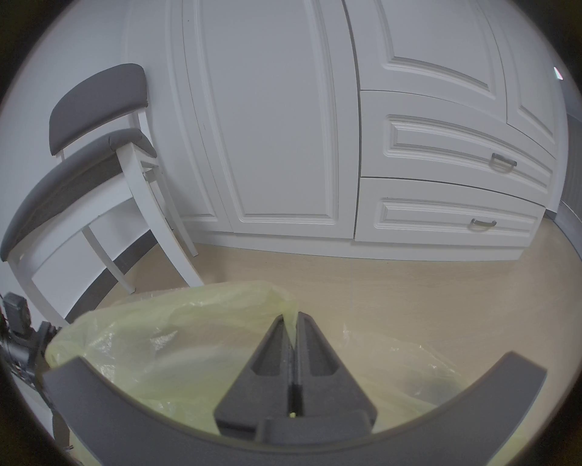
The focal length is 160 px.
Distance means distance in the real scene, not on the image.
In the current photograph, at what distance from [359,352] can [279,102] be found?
54.9 cm

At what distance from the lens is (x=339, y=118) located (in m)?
0.268

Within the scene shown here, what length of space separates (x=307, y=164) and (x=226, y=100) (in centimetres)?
25.6

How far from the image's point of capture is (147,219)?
0.181m

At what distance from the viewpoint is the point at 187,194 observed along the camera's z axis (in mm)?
498

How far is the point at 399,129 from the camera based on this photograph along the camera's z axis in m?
0.242

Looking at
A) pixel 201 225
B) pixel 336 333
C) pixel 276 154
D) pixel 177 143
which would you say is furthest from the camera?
pixel 201 225

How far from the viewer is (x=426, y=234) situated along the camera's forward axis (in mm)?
352

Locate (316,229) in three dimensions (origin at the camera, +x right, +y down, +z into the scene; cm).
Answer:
(7.2, -1.2, 44.4)

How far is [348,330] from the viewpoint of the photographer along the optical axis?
305mm

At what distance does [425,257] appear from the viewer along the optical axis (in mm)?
403

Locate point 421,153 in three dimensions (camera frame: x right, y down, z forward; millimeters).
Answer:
(277, -170, 252)

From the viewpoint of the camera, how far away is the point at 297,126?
0.984ft

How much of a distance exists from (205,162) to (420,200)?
0.590 metres

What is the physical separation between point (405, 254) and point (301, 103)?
49.7 centimetres

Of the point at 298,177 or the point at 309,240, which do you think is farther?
the point at 309,240

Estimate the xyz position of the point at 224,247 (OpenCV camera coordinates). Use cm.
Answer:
(-27.8, 5.8, 63.1)

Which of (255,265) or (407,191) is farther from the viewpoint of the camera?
(255,265)

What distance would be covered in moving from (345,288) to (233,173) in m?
0.438

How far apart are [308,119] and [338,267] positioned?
403 millimetres

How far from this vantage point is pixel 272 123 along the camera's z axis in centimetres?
30.6

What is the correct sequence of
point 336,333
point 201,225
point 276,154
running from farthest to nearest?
point 201,225
point 276,154
point 336,333
